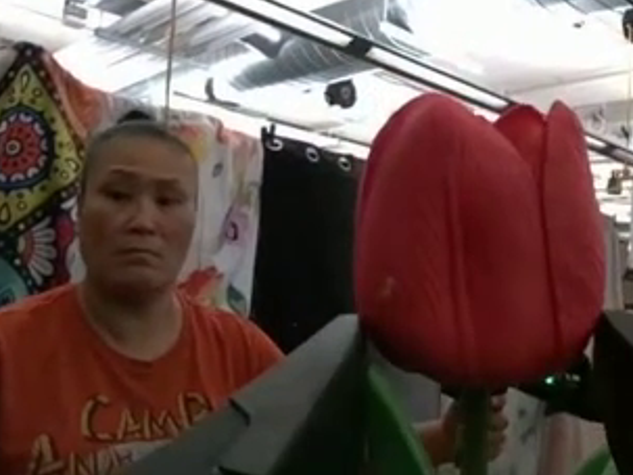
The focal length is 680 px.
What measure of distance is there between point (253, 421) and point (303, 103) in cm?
498.1

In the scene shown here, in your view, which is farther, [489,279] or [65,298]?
[65,298]

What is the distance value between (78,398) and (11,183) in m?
0.943

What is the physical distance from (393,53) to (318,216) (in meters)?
1.282

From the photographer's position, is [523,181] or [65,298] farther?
[65,298]

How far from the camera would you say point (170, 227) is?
3.058ft

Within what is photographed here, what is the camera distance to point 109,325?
94.1cm

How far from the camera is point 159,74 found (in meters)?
4.112

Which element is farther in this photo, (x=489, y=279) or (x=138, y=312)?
(x=138, y=312)

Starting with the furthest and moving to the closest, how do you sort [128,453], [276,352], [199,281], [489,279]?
[199,281] → [276,352] → [128,453] → [489,279]

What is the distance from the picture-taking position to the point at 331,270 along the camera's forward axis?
7.908ft

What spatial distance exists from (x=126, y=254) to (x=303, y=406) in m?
0.868

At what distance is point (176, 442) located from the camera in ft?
0.223

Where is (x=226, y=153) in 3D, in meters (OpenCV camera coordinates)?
(-0.266, -0.257, 2.122)

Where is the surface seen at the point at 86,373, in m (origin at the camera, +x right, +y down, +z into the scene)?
(-0.287, 0.172, 0.904)

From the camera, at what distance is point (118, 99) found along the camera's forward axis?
186.2cm

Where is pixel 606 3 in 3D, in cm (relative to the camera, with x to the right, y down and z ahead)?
(133.9, -108.1, 295.0)

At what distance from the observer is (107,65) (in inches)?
158.14

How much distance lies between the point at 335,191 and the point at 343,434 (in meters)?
2.362

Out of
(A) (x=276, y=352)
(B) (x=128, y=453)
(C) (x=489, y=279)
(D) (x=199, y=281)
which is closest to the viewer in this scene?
(C) (x=489, y=279)

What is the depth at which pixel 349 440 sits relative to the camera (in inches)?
3.72

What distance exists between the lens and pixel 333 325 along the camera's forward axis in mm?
100
